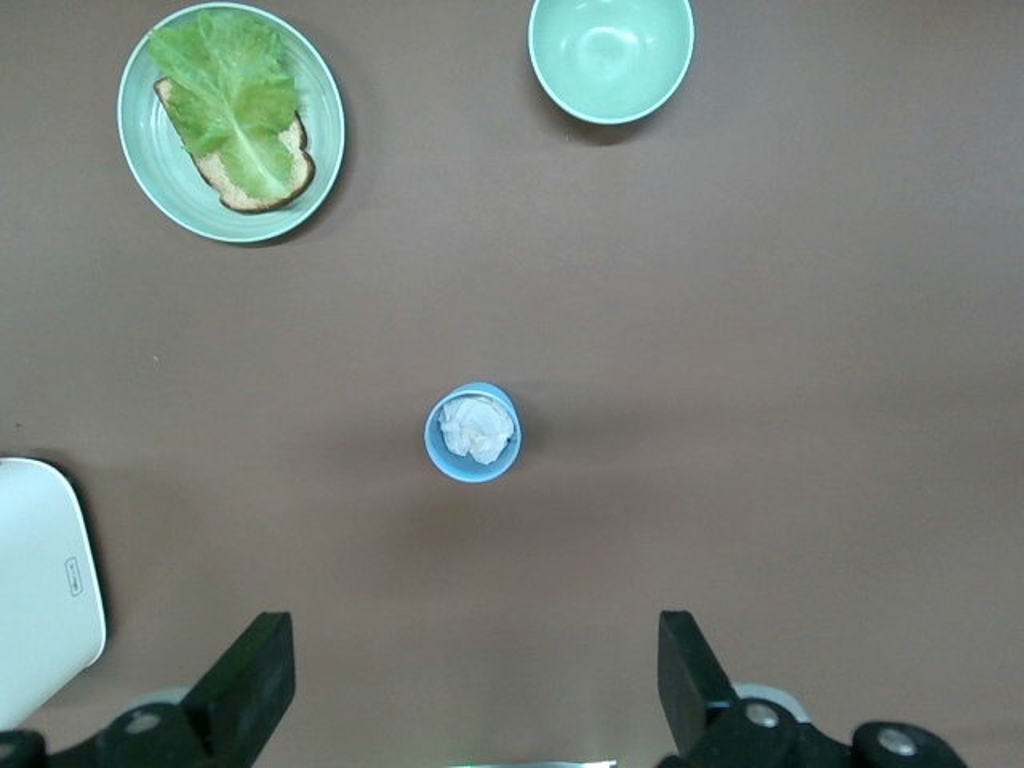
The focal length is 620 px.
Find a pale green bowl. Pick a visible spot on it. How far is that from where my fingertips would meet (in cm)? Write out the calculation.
Where the fingertips would meet: at (478, 625), depth ≈ 16.4 cm
Pale green bowl: at (612, 56), depth ≈ 53.9 cm
Forward = object depth - fingertip depth = 53.9 - 16.4 = 37.5 cm
Right of the fingertips ≈ 9.3 cm
Down from the fingertips ≈ -35.5 cm
Total distance = √(forward² + right² + down²) = √(37.5² + 9.3² + (-35.5)²) = 52.5 cm
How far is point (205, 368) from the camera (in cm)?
60.5
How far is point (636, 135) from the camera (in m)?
0.563
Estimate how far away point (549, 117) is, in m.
0.561
